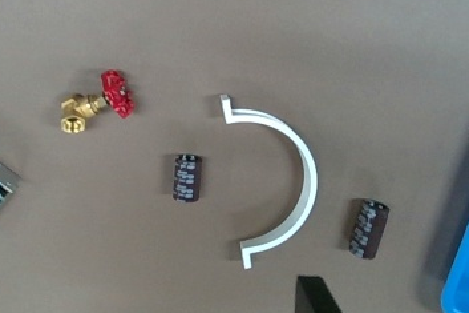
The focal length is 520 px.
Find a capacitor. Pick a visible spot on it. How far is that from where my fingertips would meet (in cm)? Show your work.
Where the fingertips would meet: at (143, 303), depth ≈ 16.4 cm
Capacitor: at (371, 221), depth ≈ 56.6 cm
Ahead = object depth − fingertip depth = 56.6 − 16.4 = 40.2 cm
Right of the fingertips ≈ 22.6 cm
Down from the fingertips ≈ 6.3 cm
Total distance = √(ahead² + right² + down²) = √(40.2² + 22.6² + 6.3²) = 46.5 cm
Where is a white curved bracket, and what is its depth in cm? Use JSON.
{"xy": [294, 221], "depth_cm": 57.3}
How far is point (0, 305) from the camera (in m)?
0.61
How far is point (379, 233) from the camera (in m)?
0.57
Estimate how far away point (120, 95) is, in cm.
51.6
